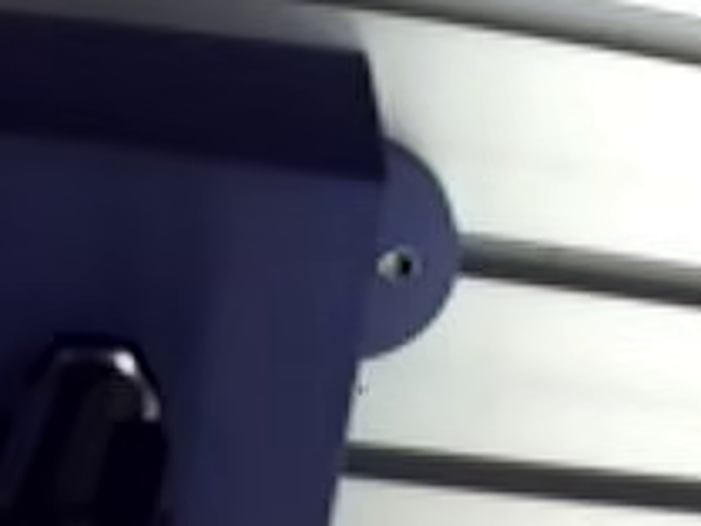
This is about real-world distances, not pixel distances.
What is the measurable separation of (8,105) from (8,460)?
5.6cm

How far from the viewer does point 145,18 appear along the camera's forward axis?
0.232 m

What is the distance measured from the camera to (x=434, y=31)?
0.771 feet

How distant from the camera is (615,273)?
262mm

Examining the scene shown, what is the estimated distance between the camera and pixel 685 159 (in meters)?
0.246

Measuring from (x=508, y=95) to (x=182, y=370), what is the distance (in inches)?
3.60

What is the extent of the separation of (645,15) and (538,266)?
56 millimetres

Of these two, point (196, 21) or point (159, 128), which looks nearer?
point (159, 128)

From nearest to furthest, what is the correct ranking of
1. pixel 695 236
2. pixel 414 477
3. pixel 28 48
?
pixel 28 48, pixel 695 236, pixel 414 477

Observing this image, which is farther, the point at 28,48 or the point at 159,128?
the point at 28,48

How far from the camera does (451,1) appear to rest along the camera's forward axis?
23.8 cm

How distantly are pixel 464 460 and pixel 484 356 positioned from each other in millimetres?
30

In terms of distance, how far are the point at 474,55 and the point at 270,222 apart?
7.8 cm

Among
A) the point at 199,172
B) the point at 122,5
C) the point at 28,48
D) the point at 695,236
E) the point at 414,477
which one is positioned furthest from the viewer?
the point at 414,477

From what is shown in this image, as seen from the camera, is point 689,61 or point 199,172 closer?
point 199,172

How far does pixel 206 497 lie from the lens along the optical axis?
0.191m

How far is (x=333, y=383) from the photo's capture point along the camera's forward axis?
18.4 cm

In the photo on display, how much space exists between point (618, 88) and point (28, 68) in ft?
0.360

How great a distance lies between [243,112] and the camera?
0.632ft

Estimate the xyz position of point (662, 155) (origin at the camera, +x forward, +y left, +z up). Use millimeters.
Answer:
(246, -61, 21)

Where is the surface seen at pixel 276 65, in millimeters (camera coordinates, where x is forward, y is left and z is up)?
(220, 13, 34)

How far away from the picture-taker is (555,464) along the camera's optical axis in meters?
0.276

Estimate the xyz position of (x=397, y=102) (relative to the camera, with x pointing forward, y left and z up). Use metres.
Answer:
(0.240, -0.009, 0.030)
